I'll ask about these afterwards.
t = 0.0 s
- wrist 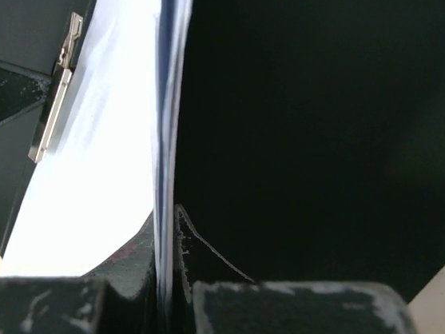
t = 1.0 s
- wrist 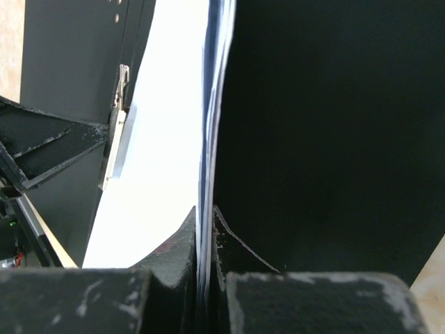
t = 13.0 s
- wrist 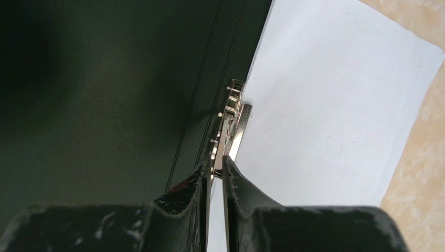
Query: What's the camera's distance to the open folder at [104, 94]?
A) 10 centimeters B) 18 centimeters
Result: B)
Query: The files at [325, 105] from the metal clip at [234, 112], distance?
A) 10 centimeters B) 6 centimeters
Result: A)
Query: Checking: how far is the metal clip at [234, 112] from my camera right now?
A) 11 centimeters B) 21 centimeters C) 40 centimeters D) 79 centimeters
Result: B)
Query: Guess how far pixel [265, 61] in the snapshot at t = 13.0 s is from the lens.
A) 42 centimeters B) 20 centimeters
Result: B)
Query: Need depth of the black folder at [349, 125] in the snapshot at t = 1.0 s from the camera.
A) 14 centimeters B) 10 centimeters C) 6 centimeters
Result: A)
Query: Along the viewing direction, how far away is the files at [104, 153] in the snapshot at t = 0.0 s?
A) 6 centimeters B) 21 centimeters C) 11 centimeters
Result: B)
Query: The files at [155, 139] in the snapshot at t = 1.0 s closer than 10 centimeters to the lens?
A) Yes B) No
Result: B)
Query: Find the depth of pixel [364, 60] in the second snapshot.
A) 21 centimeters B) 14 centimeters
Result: B)
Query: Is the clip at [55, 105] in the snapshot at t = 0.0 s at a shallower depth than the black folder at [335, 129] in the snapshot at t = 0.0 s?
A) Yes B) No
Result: B)
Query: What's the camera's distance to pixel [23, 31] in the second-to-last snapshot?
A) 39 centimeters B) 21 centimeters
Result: A)
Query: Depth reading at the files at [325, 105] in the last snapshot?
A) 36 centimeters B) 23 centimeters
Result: B)
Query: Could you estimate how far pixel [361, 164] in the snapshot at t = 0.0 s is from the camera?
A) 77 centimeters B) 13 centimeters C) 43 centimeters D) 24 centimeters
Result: B)
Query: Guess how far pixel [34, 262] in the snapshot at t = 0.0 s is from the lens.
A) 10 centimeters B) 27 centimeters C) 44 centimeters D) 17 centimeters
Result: B)
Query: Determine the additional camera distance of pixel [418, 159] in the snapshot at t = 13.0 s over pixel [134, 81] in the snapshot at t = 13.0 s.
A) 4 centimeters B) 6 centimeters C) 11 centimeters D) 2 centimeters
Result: C)
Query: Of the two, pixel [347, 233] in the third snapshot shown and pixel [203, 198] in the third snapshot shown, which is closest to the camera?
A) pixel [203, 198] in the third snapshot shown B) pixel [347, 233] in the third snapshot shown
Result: B)
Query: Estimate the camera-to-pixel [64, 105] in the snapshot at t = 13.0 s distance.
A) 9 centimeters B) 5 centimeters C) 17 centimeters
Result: C)
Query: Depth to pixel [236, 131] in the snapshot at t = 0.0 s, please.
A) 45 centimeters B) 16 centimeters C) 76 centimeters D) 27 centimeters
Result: B)
